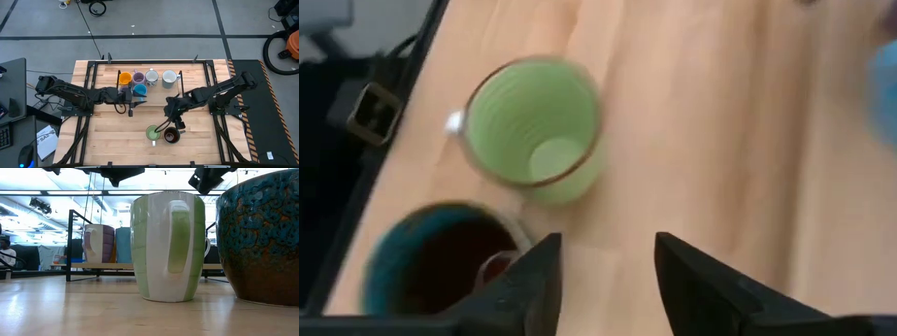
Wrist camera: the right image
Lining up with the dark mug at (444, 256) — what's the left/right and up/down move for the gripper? 10.7 centimetres left, 7.4 centimetres down
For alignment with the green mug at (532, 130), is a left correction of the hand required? Yes
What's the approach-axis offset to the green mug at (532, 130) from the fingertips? 18.6 centimetres
